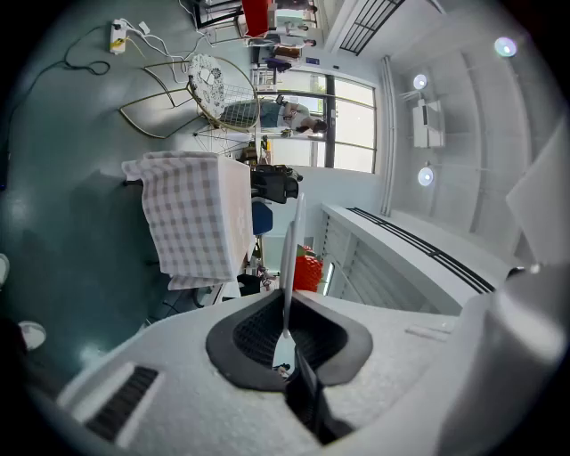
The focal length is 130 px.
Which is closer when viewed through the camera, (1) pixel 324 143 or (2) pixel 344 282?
(2) pixel 344 282

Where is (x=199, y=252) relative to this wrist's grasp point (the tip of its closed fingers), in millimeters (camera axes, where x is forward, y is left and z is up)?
(459, 414, -77)

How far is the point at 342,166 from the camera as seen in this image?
14.289 ft

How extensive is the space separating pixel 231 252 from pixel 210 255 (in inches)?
3.89

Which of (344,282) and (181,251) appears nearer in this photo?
(181,251)

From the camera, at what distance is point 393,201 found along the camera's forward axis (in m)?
4.122

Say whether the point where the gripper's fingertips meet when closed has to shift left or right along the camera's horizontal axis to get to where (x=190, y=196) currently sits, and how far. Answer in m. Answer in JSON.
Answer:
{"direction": "left", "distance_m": 0.405}

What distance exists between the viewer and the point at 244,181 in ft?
2.972

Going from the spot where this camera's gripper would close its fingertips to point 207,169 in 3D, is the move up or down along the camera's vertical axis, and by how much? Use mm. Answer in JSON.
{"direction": "up", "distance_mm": 270}

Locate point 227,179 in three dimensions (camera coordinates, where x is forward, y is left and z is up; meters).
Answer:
(0.582, 0.271, 0.214)

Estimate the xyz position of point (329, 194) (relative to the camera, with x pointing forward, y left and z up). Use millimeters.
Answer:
(4323, -1453, 1023)

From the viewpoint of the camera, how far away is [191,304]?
0.959 metres

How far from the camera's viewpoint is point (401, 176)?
3.819 m

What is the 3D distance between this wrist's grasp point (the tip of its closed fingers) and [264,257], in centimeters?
504.2

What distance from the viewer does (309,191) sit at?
425.2 centimetres

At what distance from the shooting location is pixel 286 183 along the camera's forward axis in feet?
5.118

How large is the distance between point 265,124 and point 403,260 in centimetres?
238.1

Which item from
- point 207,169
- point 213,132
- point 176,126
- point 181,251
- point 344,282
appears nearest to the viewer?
point 207,169

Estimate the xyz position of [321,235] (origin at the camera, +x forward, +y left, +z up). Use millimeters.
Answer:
(4816, -1329, -386)

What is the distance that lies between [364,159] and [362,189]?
1174mm

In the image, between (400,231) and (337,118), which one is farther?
(337,118)

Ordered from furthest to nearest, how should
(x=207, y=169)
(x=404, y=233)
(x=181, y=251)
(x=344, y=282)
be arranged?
(x=344, y=282) → (x=404, y=233) → (x=181, y=251) → (x=207, y=169)

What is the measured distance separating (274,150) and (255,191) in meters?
3.182

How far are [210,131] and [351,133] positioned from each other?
4612mm

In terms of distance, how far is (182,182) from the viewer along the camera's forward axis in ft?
1.505

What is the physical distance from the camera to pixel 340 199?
438.6 cm

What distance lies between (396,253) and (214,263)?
74.02 inches
